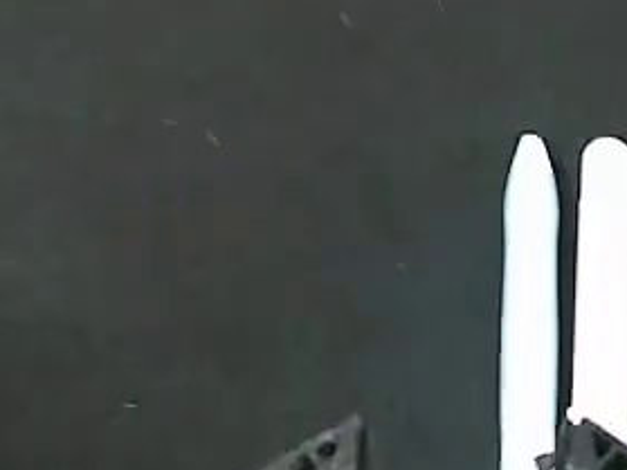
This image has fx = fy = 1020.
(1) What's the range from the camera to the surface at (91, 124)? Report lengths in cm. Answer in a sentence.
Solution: Looking through the camera, the surface at (91, 124) is about 26.3 cm away.
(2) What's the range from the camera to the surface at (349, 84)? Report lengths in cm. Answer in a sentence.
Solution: Looking through the camera, the surface at (349, 84) is about 24.8 cm away.
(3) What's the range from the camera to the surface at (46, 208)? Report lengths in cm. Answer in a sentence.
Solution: Looking through the camera, the surface at (46, 208) is about 26.0 cm away.
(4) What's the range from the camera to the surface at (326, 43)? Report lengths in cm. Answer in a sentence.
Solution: Looking through the camera, the surface at (326, 43) is about 25.2 cm away.
